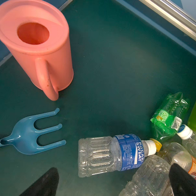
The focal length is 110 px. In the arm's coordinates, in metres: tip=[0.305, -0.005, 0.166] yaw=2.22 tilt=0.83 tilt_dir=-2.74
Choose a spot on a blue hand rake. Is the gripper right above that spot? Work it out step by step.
Blue hand rake: pixel (30, 134)
Where the gripper would land: (95, 160)
Offset right in the picture ≈ -0.121 m
Offset up in the picture ≈ 0.044 m
Picture right, in the arm's axes = (cos(yaw), sin(yaw)) = (cos(2.22), sin(2.22)) = (-0.605, 0.797)
Picture up, in the arm's axes = (-sin(yaw), cos(yaw)) = (-0.797, -0.605)
Move = offset right × picture right + offset up × picture up = -0.121 × (-0.605, 0.797) + 0.044 × (-0.797, -0.605) = (0.038, -0.123) m
Target = tip + move = (0.305, -0.005) + (0.038, -0.123) = (0.343, -0.128) m
Length of the move = √(0.038² + (-0.123)²) = 0.129 m
Lined up (within 0.02 m)? 0.129 ≥ 0.02, so no
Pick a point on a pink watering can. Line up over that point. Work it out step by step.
Pink watering can: pixel (37, 49)
Where the gripper would land: (95, 160)
Offset right in the picture ≈ -0.093 m
Offset up in the picture ≈ 0.137 m
Picture right, in the arm's axes = (cos(yaw), sin(yaw)) = (cos(2.22), sin(2.22)) = (-0.605, 0.797)
Picture up, in the arm's axes = (-sin(yaw), cos(yaw)) = (-0.797, -0.605)
Move = offset right × picture right + offset up × picture up = -0.093 × (-0.605, 0.797) + 0.137 × (-0.797, -0.605) = (-0.053, -0.157) m
Target = tip + move = (0.305, -0.005) + (-0.053, -0.157) = (0.252, -0.162) m
Length of the move = √((-0.053)² + (-0.157)²) = 0.166 m
Lined up before moving (within 0.02 m)? 0.166 ≥ 0.02, so no
